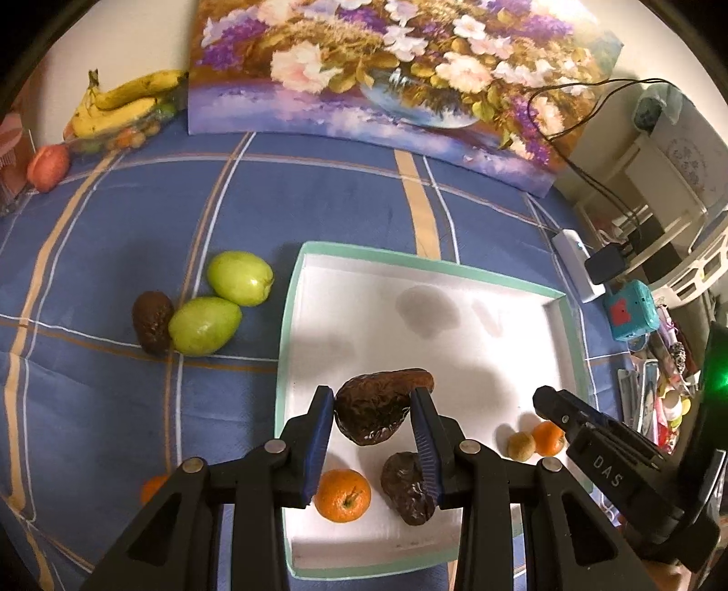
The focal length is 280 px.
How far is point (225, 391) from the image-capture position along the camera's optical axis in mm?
168

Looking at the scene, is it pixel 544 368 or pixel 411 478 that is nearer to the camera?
pixel 411 478

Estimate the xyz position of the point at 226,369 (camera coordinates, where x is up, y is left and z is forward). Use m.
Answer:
(-0.035, 0.098, 0.174)

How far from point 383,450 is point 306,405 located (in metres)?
0.061

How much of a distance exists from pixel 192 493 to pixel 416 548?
0.586 ft

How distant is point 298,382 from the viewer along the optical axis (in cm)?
18.3

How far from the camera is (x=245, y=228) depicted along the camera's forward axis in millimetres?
217

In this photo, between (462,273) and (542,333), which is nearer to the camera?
(462,273)

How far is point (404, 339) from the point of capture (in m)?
0.217

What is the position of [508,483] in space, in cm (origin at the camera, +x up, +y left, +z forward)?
(-4.6, -3.9, 6.1)

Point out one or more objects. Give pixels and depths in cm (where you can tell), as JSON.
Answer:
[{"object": "tray", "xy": [291, 346]}, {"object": "bench", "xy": [91, 409]}, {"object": "dark avocado", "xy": [153, 322], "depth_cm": 14.8}]

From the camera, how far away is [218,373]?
0.171 metres

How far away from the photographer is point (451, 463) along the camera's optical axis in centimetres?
6.9

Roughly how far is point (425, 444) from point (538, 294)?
254 mm

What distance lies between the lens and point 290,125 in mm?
284

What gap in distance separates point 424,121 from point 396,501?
0.408 meters

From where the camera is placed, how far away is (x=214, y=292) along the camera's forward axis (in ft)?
0.628

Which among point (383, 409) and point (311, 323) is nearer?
point (383, 409)
